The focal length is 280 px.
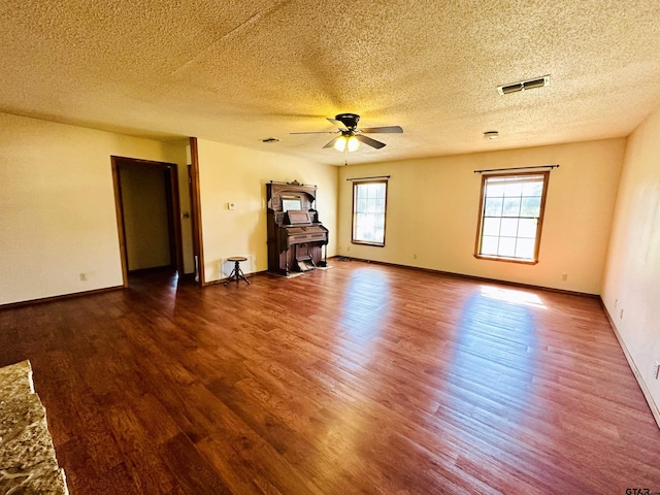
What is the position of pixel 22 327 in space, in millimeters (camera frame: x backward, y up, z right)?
(-3051, -878, -3382)

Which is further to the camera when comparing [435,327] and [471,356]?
[435,327]

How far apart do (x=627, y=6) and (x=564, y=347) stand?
2.72 metres

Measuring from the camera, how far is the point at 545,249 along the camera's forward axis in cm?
459

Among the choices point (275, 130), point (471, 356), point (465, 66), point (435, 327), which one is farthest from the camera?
point (275, 130)

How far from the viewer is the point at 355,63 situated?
2.02m

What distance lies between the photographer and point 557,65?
1987 millimetres

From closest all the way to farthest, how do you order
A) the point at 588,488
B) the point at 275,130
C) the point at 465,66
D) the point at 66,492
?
1. the point at 66,492
2. the point at 588,488
3. the point at 465,66
4. the point at 275,130

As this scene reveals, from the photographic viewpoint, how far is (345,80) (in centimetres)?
228

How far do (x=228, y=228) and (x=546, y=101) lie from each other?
464cm

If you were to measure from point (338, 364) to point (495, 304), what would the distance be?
8.90 ft

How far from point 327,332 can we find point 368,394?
104cm

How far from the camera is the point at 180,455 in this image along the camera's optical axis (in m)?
1.53

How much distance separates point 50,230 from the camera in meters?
3.75

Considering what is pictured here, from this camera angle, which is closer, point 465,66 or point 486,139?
point 465,66

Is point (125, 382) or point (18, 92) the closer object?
point (125, 382)

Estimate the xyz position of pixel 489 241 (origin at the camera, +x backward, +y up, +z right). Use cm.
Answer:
(-518, 11, 297)

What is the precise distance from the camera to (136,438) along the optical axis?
1632mm

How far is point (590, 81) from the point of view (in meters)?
2.22

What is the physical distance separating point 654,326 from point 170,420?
353 cm

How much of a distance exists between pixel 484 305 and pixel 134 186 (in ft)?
21.6

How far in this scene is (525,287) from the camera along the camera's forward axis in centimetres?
477

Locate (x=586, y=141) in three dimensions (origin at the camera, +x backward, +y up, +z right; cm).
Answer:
(-413, 157, 381)
